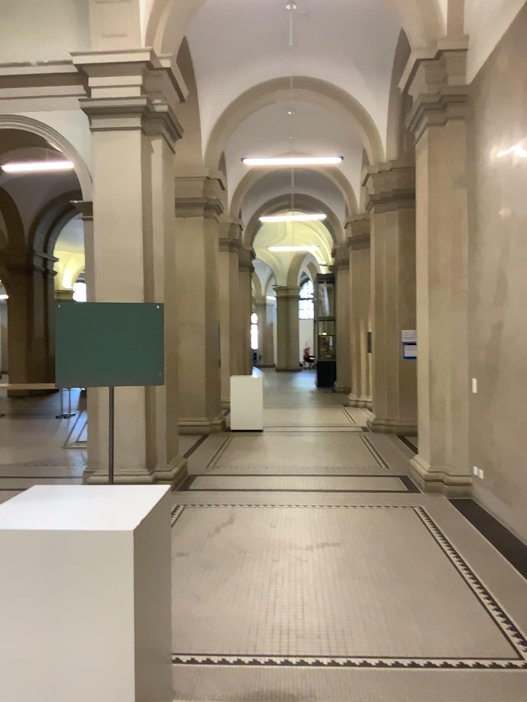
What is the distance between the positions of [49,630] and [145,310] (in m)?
1.46

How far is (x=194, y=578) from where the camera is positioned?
392 centimetres

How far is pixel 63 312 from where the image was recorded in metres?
2.75

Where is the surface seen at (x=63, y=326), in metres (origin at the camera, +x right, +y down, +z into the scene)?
(-0.94, -0.08, 2.75)

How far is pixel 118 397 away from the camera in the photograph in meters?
2.82

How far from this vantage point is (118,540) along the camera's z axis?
1.97 meters

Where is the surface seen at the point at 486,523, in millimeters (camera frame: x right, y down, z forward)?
(1881, 1520, 4922)

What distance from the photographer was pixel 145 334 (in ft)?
9.32

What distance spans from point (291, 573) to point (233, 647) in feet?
3.34

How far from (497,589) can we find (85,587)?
2.83m

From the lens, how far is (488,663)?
9.37 ft

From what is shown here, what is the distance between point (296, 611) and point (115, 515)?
1830 millimetres

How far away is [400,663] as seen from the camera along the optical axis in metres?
2.87

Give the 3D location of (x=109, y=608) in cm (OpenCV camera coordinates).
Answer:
(-51, 89, 196)

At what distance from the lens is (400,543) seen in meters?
4.55

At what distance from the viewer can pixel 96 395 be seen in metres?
2.77
